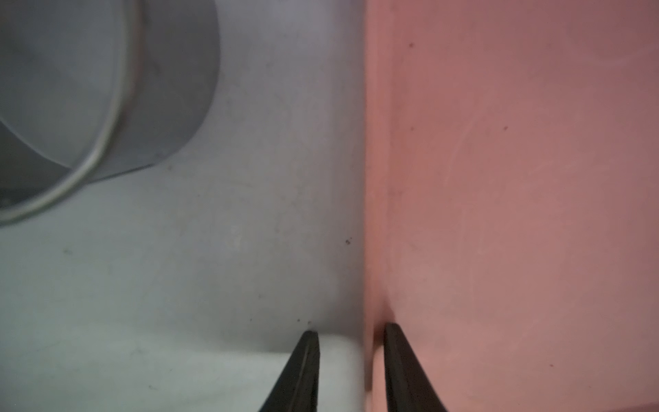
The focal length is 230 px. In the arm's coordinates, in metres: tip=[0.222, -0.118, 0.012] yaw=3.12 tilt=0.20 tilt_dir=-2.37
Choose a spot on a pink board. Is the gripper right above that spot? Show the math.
Pink board: at (513, 92)
Spot straight below the gripper: (334, 335)
Gap right in the image ≈ 0.056 m
Gap up in the image ≈ 0.085 m
Image right, in the arm's axes = (cos(yaw), sin(yaw)) = (cos(3.12), sin(3.12)) = (-1.000, 0.022)
Image up, in the arm's axes = (-sin(yaw), cos(yaw)) = (-0.022, -1.000)
Move = gap right × image right + gap up × image up = 0.056 × (-1.000, 0.022) + 0.085 × (-0.022, -1.000) = (-0.058, -0.084) m
Goal = tip + move = (0.222, -0.118) + (-0.058, -0.084) = (0.164, -0.202) m
Length of the move = √((-0.058)² + (-0.084)²) = 0.102 m
Lined up (within 0.02 m)? 0.102 ≥ 0.02, so no
